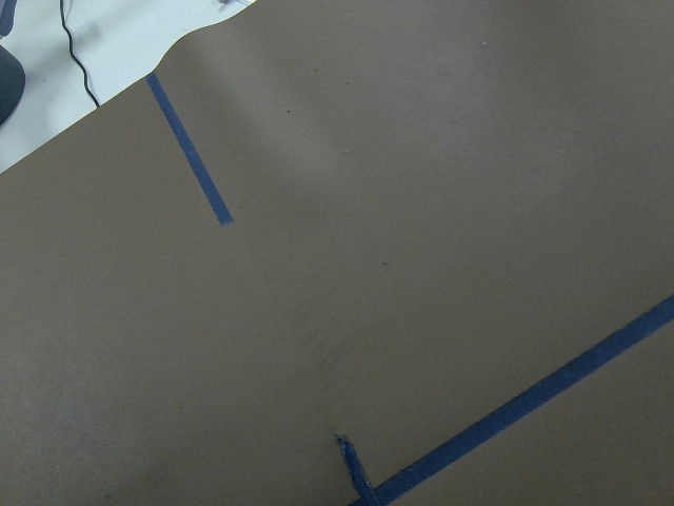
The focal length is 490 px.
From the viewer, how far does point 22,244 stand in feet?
1.35

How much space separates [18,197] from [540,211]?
432 millimetres

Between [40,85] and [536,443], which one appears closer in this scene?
[536,443]

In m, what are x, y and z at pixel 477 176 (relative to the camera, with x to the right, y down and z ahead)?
(0.091, -0.051, 0.318)

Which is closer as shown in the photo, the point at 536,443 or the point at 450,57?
the point at 536,443

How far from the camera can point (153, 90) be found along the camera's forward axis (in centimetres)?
44.1

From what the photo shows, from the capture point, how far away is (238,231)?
35.4cm

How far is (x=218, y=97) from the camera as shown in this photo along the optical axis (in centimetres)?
41.4

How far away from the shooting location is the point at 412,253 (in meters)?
0.31

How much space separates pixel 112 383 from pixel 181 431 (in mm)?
67

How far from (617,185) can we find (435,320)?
5.30 inches

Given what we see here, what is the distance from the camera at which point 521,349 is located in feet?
0.88

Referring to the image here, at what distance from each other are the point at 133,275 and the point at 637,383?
330 mm

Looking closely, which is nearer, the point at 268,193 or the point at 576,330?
the point at 576,330

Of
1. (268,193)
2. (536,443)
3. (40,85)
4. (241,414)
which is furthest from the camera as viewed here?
(40,85)

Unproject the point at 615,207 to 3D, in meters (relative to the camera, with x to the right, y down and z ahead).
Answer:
(0.162, -0.028, 0.285)

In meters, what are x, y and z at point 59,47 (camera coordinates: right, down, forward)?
(-0.395, -0.295, 0.692)

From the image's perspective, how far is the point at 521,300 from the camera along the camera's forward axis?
0.914 ft

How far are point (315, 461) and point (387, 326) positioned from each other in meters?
0.09

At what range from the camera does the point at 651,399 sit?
0.796ft

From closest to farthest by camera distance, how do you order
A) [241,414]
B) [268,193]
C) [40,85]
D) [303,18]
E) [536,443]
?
[536,443] → [241,414] → [268,193] → [303,18] → [40,85]

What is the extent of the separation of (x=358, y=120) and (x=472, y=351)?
0.19m

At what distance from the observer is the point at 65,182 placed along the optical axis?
1.399ft
